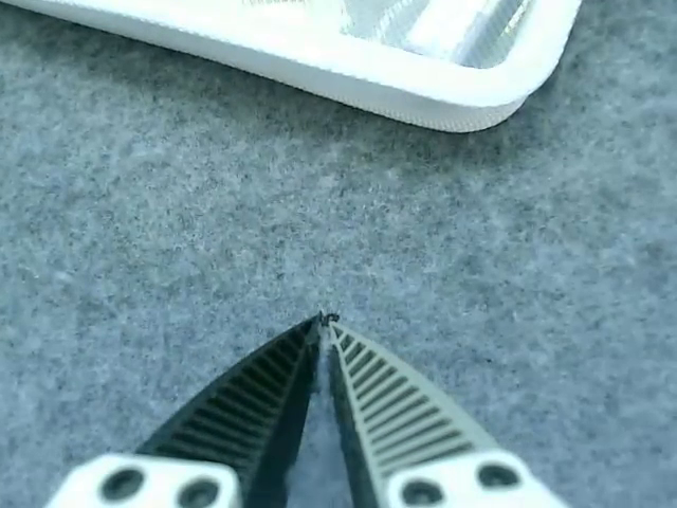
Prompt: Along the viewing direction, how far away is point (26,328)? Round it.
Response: 6 in

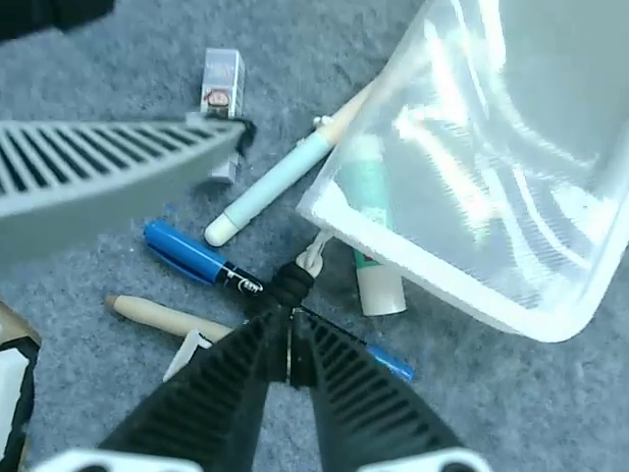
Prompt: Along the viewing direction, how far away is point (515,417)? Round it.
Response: 8 in

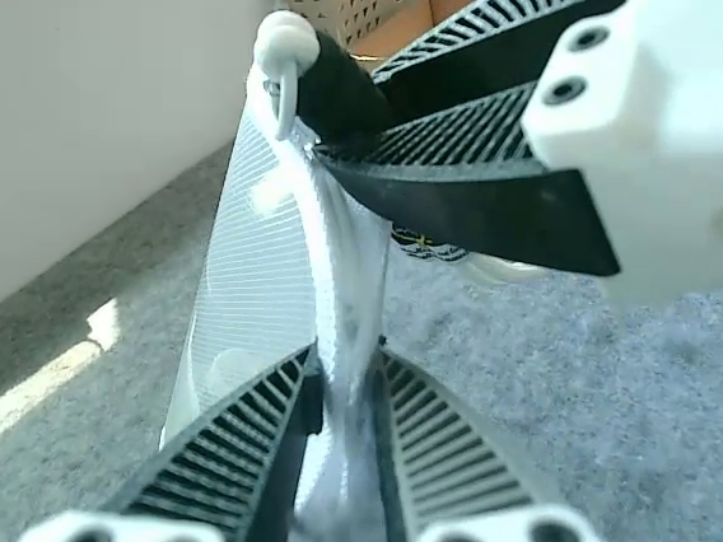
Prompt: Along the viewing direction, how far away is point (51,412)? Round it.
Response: 14 in

